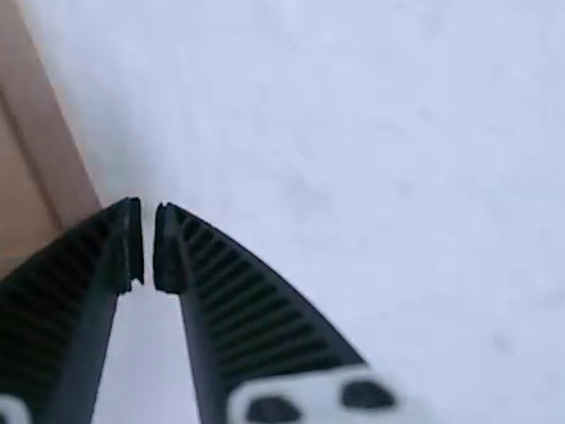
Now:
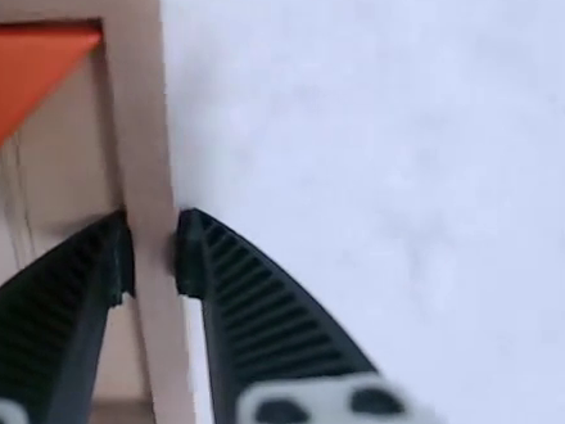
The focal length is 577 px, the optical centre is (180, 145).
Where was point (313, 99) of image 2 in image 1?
out of view
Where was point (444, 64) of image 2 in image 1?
out of view
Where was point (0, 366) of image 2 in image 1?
on the gripper
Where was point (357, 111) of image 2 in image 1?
out of view
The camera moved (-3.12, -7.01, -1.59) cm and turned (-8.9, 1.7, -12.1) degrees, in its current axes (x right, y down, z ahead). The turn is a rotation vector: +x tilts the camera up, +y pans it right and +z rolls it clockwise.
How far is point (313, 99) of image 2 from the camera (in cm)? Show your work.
Same point in image 1: out of view, so can't triangulate
Depth ≈ 11.0 cm
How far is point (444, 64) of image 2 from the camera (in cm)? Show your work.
Same point in image 1: out of view, so can't triangulate
Depth ≈ 10.5 cm
